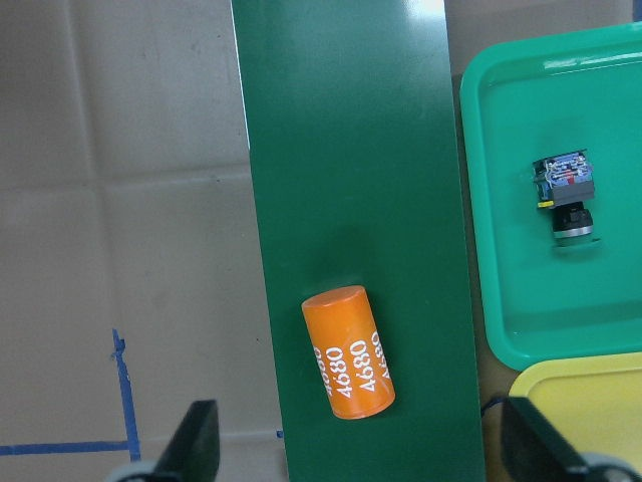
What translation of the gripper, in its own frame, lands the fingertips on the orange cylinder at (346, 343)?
right 0.3 cm, down 2.4 cm, forward 14.9 cm
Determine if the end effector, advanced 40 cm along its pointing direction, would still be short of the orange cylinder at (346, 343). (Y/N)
N
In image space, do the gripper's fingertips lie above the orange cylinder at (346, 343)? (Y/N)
N
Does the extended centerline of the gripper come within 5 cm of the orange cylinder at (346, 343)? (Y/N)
Y
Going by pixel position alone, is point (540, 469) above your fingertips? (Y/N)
N
